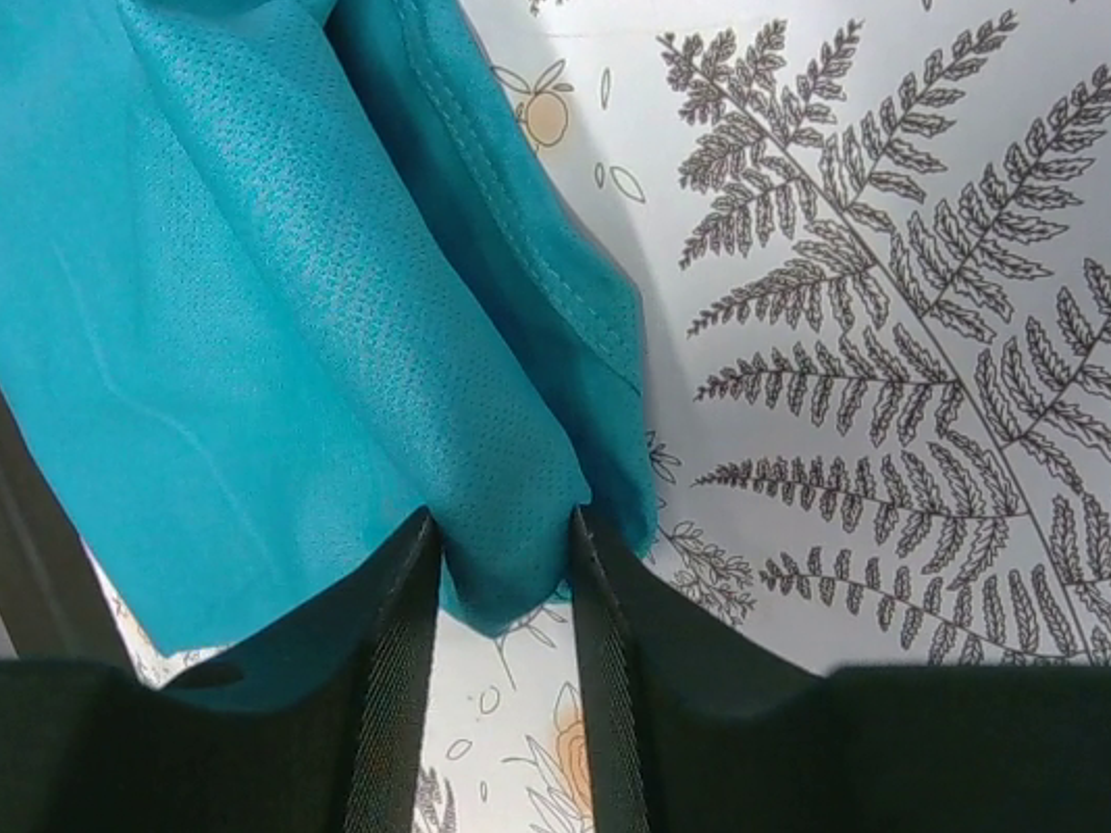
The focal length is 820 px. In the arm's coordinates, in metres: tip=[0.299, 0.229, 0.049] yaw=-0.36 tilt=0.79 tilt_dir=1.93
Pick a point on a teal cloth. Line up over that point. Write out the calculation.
Teal cloth: at (286, 298)
Where the gripper would land: (502, 522)
Error right in the picture ≈ -0.029 m
Error up in the picture ≈ 0.040 m
Picture right, in the arm's axes = (cos(yaw), sin(yaw)) = (cos(-0.36), sin(-0.36)) = (0.936, -0.352)
Picture up, in the arm's axes = (-sin(yaw), cos(yaw)) = (0.352, 0.936)
Move = error right × picture right + error up × picture up = -0.029 × (0.936, -0.352) + 0.040 × (0.352, 0.936) = (-0.013, 0.048) m
New position = tip + move = (0.299, 0.229) + (-0.013, 0.048) = (0.286, 0.277) m
Distance to move = √((-0.013)² + 0.048²) = 0.050 m
Lined up already (within 0.02 m)? 0.050 ≥ 0.02, so no
